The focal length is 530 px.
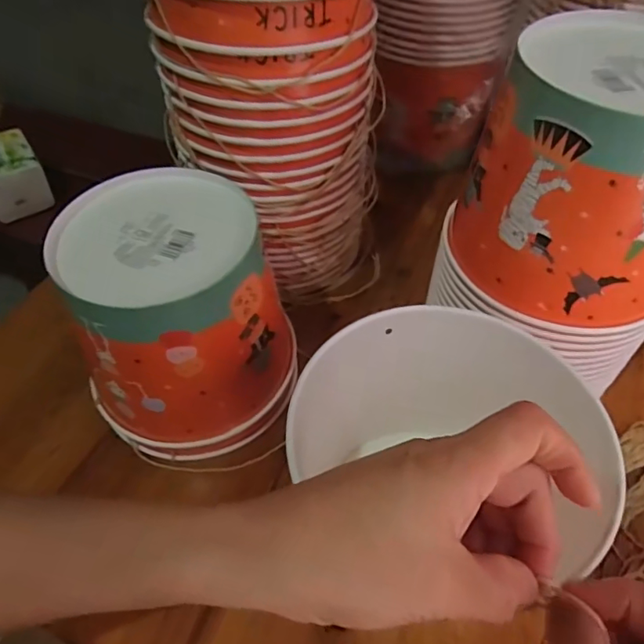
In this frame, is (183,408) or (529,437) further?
(183,408)

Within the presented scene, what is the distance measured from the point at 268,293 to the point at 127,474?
175 millimetres

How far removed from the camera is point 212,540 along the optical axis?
18.1 cm

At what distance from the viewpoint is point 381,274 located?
20.85 inches

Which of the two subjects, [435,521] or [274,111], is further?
[274,111]

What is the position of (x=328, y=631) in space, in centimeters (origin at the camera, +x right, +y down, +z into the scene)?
(0.4, 19.2, 33.0)

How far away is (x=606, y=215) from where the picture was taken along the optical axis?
0.935ft

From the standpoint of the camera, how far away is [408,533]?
7.14 inches

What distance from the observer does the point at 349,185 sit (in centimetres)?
45.5

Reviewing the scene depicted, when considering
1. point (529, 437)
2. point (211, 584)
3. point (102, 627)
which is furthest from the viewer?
point (102, 627)

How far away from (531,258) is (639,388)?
0.206m

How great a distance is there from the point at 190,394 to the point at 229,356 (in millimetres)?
37

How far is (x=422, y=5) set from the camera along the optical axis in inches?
19.54

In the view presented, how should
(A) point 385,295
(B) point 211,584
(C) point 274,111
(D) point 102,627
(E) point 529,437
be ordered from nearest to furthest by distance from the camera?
1. (B) point 211,584
2. (E) point 529,437
3. (D) point 102,627
4. (C) point 274,111
5. (A) point 385,295

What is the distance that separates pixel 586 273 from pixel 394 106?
1.185 ft

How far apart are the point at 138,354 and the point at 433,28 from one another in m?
0.415

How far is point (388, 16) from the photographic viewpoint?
20.57 inches

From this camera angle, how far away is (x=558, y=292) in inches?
12.78

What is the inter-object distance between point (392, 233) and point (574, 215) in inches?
11.37

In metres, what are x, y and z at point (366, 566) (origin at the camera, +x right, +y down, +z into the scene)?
(0.015, 0.081, 0.176)

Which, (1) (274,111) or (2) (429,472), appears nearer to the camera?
(2) (429,472)

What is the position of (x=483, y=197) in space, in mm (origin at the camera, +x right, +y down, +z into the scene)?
(102, -79, 337)

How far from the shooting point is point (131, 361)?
325 mm
